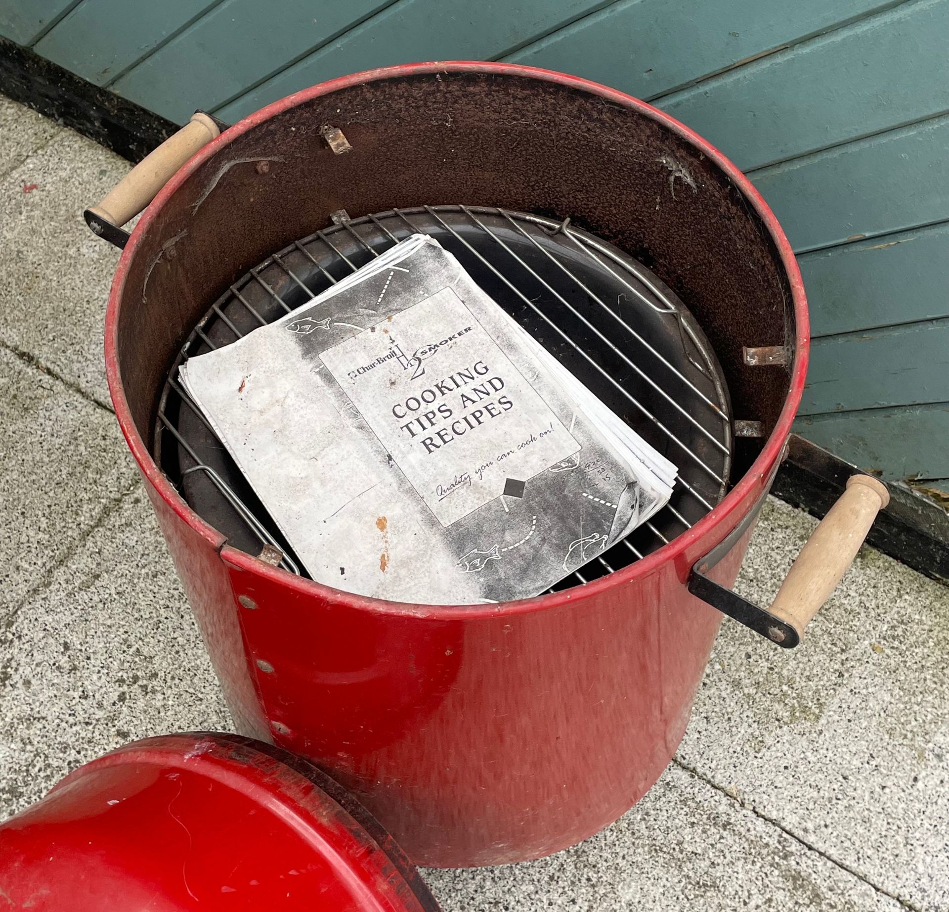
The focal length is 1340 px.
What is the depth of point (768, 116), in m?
0.981
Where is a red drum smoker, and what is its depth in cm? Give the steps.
Pixel: (582, 291)
Edges: (400, 68), (565, 843)
Size in pixels = sqrt((565 - 400)**2 + (843 - 68)**2) = 792 px
True size ~ 49.8 cm
Distance from the camera = focal length * true size / size in pixels = 1340 * 49.8 / 792 = 84.3 cm
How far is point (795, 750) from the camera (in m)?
1.138
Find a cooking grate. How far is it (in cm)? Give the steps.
Pixel: (544, 300)
Edges: (178, 357), (714, 357)
Size in pixels = 714 - 178 = 536 px
True size ~ 35.8 cm
Distance from the camera = focal length * true size / size in pixels = 1340 * 35.8 / 536 = 89.5 cm
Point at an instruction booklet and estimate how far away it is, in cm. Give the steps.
Pixel: (423, 440)
Edges: (195, 356), (643, 520)
Size in pixels = sqrt((643 - 195)**2 + (520 - 356)**2) = 477 px
True size ~ 29.5 cm
Distance from the camera = focal length * true size / size in pixels = 1340 * 29.5 / 477 = 82.9 cm
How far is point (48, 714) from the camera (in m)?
1.127
